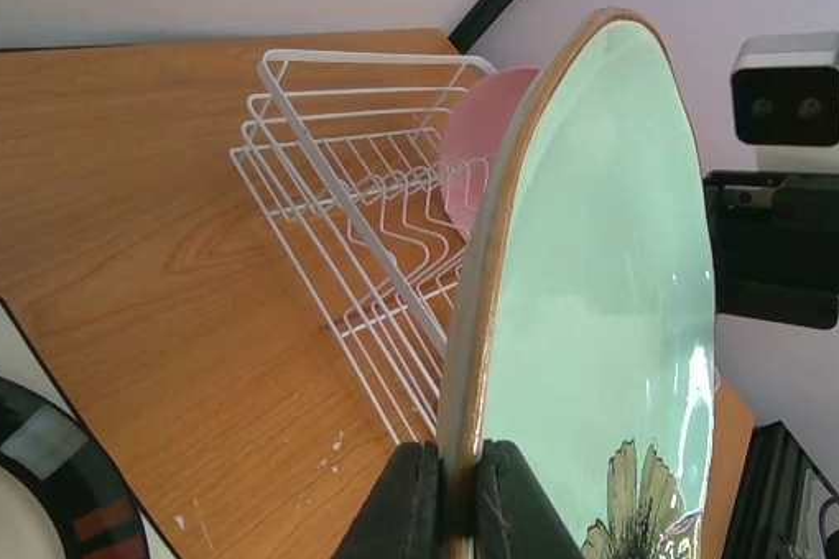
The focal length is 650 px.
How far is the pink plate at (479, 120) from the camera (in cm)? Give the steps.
Physical size ≈ 15.0 cm
Edges: (445, 207), (503, 71)
Size in pixels = sqrt((503 - 445)^2 + (207 - 71)^2) = 148 px
Depth = focal length * physical size / size in pixels = 650 * 15.0 / 148 = 65.9 cm
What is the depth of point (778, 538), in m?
0.712
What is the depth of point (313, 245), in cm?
53.6
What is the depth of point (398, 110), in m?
0.722
